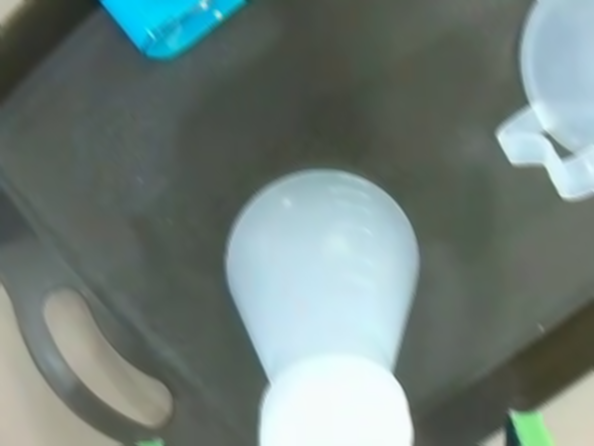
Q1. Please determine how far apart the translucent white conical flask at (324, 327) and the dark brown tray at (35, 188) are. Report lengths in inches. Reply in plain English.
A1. 7 in or so.

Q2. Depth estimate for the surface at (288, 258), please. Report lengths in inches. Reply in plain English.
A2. Approximately 8 in.

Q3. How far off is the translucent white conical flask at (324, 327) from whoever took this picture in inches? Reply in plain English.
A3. 6 in or so.

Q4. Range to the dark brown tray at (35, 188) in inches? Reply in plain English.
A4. 10 in from the camera.

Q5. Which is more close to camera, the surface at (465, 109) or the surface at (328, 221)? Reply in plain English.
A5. Pretty sure it's the surface at (328, 221).

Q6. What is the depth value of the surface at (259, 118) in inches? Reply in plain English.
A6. Its depth is about 10 in.

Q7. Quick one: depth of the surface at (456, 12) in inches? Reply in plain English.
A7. Roughly 10 in.

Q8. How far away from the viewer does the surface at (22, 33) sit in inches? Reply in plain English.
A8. About 9 in from the camera.

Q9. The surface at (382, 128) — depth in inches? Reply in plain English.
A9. 10 in, roughly.

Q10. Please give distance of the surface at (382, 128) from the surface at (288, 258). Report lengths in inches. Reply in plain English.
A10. It comes to 3 in.

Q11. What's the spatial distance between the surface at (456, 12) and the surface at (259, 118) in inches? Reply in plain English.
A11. Close to 4 in.

